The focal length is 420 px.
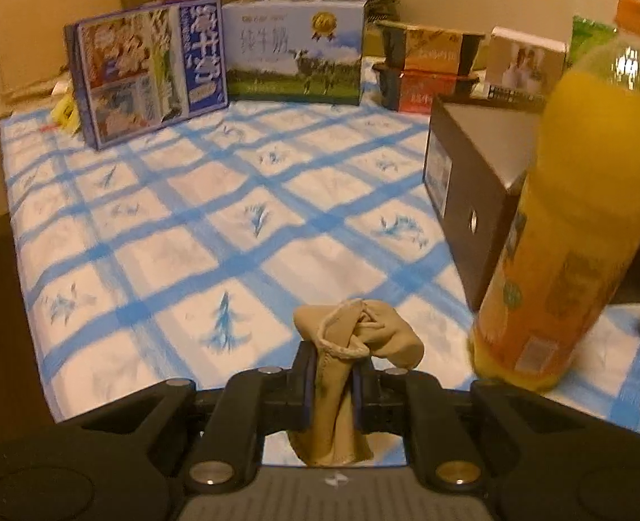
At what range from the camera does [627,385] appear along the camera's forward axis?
0.895 ft

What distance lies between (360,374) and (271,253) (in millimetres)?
303

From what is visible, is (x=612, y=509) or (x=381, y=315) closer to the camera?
(x=612, y=509)

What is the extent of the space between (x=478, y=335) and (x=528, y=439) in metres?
0.250

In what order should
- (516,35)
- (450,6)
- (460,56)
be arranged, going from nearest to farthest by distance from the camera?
(516,35), (460,56), (450,6)

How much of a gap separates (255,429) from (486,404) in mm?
49

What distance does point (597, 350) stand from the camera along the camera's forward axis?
30.8 cm

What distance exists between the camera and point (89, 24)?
0.511 m

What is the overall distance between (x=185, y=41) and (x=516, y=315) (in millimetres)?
686

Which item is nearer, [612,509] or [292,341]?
[612,509]

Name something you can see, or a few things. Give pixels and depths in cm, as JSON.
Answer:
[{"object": "worktop", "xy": [189, 242], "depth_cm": 42.4}, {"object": "beige sock", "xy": [358, 335], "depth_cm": 14.3}]

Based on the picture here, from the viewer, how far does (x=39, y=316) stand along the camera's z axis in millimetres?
342

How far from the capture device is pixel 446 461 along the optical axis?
2.46 inches

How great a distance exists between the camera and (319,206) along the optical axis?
47.9 centimetres

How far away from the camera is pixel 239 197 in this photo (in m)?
0.496

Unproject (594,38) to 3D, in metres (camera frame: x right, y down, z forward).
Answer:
(0.425, -0.345, 0.486)

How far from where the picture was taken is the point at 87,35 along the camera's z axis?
516 mm

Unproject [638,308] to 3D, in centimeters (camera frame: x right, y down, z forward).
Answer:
(32.4, 5.2, 34.0)
